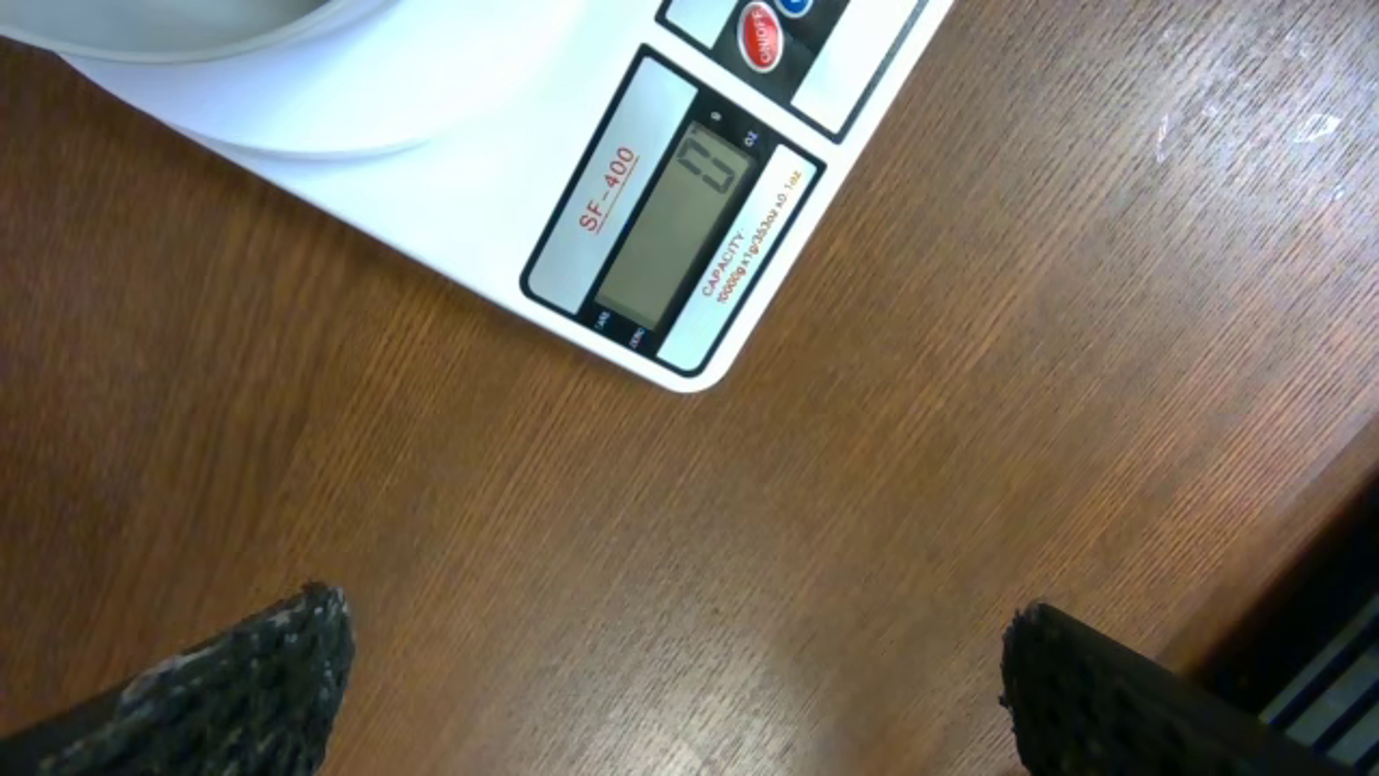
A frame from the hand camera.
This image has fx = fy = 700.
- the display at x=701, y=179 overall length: 51mm
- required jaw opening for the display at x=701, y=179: 18mm
